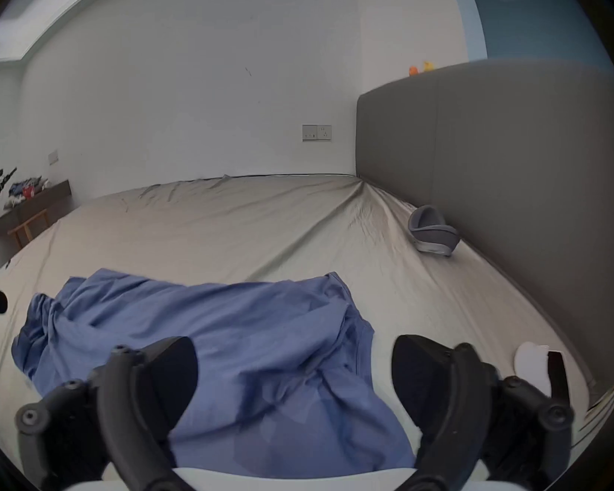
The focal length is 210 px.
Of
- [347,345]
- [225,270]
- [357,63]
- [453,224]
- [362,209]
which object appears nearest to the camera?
[347,345]

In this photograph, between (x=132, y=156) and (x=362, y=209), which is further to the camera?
(x=132, y=156)

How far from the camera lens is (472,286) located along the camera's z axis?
0.33m

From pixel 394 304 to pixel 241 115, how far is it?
47.78 inches

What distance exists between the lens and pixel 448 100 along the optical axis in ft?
1.35

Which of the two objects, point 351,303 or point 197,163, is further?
point 197,163

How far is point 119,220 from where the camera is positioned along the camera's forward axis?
619mm

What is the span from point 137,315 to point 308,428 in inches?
11.57

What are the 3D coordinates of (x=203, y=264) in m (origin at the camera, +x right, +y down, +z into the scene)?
(-0.212, 0.039, 0.398)

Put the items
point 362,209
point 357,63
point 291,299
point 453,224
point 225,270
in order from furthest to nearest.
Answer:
point 357,63 → point 362,209 → point 453,224 → point 225,270 → point 291,299

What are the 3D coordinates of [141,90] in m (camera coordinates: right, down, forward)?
(-1.013, -0.969, 0.788)

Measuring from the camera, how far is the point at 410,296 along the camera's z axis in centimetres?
32.3

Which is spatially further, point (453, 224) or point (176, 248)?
point (453, 224)

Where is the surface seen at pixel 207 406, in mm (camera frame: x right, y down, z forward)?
(-96, 161, 153)

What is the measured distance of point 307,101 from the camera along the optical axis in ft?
3.39

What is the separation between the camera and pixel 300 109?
1.05 m

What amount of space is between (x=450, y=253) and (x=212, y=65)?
1.42 m

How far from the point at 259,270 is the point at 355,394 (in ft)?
0.90

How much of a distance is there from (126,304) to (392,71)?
1.23 m

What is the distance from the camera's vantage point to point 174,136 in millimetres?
998

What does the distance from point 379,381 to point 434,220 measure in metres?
0.46

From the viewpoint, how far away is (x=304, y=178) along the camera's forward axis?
1.10 meters

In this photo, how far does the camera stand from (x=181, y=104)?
2.983 feet
